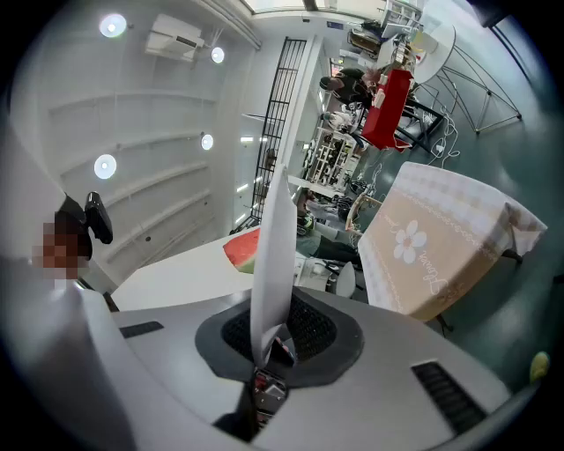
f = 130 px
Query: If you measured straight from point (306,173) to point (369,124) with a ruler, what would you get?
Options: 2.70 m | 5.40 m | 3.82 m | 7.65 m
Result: 3.82 m
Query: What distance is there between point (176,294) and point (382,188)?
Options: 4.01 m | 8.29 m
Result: 4.01 m
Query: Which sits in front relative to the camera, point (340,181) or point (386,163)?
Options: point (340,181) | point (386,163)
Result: point (386,163)
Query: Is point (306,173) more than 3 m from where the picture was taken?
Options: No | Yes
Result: Yes
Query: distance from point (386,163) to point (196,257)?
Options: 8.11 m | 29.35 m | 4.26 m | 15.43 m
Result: 4.26 m
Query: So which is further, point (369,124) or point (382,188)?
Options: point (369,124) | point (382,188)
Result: point (382,188)
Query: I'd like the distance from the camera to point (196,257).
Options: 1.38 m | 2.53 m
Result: 2.53 m
